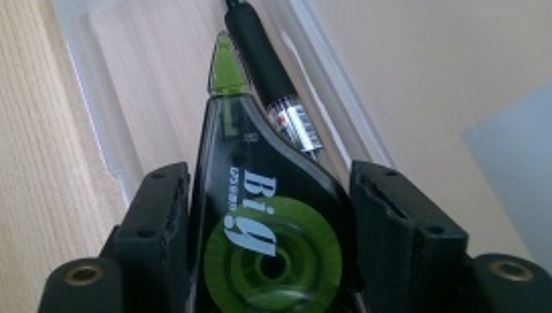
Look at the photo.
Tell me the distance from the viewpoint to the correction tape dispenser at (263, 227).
8.9 cm.
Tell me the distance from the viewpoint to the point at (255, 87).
14.7 cm.
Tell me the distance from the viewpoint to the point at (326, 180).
9.4 cm.
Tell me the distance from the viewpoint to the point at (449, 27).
16.2 cm.
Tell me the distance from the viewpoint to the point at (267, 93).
14.3 cm.
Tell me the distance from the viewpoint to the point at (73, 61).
15.7 cm.
